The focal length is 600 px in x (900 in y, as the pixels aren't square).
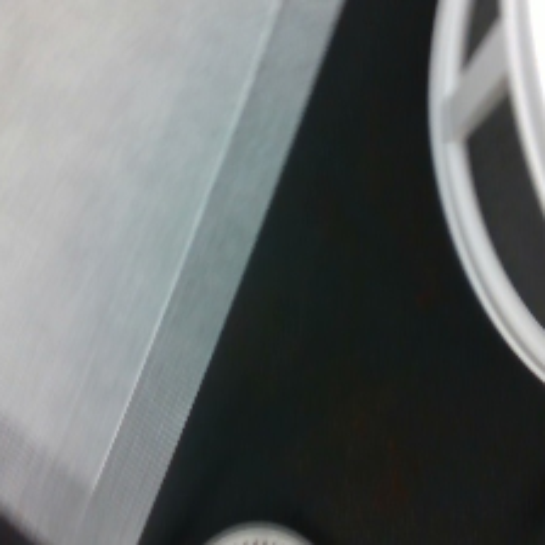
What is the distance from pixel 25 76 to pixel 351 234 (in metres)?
0.258

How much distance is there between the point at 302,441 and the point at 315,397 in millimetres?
23

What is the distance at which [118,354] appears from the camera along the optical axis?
44.9 cm

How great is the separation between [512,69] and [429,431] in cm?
21.0

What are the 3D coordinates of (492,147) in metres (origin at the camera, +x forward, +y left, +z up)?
(0.434, -0.152, 0.061)

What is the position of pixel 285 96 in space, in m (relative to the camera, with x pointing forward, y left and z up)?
(0.455, -0.003, 0.090)

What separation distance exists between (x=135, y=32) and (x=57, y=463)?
0.223 m

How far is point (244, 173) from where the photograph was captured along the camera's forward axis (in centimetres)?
45.3

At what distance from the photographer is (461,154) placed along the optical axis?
426 mm

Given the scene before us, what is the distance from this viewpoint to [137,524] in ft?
1.453

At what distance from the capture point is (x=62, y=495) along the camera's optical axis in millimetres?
445

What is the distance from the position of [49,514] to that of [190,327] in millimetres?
137

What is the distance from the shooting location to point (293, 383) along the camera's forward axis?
1.463 ft

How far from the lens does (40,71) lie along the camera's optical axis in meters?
0.456

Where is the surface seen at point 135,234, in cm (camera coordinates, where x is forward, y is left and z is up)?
(45.2, 11.1, 1.9)

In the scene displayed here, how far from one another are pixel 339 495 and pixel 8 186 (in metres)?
0.291

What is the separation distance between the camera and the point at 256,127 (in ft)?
1.489

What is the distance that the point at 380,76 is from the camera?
454 millimetres
